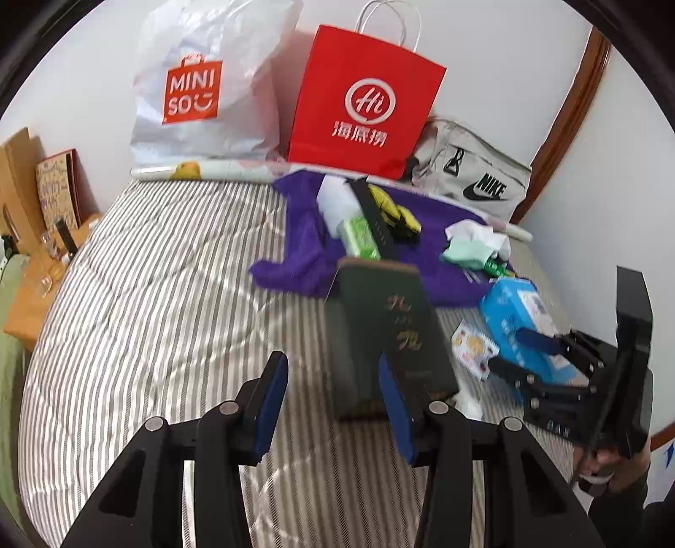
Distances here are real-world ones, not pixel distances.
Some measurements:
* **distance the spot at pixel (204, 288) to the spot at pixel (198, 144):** 23.2 centimetres.
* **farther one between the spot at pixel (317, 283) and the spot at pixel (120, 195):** The spot at pixel (120, 195).
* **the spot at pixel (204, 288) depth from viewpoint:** 22.8 centimetres.
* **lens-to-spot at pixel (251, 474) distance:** 14.1 centimetres.
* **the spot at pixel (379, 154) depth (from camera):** 42.2 centimetres.
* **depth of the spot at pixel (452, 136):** 41.0 centimetres.
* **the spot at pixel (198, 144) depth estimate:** 29.4 centimetres.
